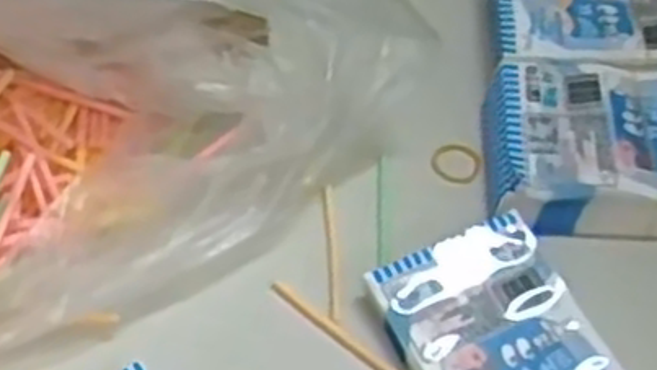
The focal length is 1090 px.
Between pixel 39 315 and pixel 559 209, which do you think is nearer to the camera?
pixel 39 315

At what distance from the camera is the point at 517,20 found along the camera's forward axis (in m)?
0.485

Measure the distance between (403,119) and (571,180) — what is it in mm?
83

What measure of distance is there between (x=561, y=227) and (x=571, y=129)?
1.63 inches

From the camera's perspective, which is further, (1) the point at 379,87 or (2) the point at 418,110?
(2) the point at 418,110

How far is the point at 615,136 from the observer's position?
45.2 cm

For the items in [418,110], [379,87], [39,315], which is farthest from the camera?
[418,110]

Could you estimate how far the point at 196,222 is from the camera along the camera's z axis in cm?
42.3

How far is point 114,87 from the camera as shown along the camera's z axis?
433mm

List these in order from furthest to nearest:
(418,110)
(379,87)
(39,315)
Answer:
(418,110) → (379,87) → (39,315)

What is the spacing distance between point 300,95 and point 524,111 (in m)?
0.097

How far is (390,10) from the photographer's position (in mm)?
429

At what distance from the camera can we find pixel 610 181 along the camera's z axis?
0.439m

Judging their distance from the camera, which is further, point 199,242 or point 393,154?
point 393,154

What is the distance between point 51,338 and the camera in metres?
0.414

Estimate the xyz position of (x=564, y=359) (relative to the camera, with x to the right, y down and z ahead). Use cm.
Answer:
(8.9, 6.6, 40.9)

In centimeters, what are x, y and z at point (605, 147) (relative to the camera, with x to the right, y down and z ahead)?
(11.4, -1.5, 44.8)

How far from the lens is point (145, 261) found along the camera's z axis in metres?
0.411

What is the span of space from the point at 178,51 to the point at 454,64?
0.139 metres

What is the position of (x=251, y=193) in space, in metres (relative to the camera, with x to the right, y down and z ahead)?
(-0.031, 0.003, 0.436)

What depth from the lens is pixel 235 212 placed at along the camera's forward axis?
0.429 meters

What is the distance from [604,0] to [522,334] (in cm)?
17.4

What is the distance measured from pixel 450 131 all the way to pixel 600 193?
7.7 centimetres
